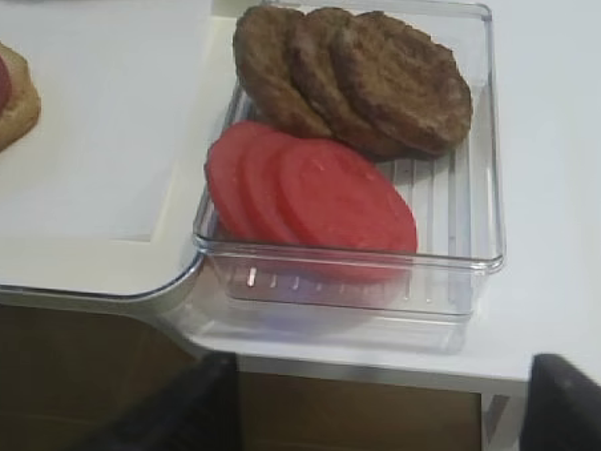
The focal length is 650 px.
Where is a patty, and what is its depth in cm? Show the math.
Pixel: (400, 77)
Edge pixels: (335, 36), (468, 126)
Size in the image = √((468 - 335)² + (126 - 36)²) = 161 px
True size ≈ 8.8 cm
Depth = focal length · true size / size in the image = 650 · 8.8 / 161 = 35.5 cm
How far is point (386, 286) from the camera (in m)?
0.295
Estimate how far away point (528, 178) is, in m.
0.368
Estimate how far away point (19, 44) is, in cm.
40.9
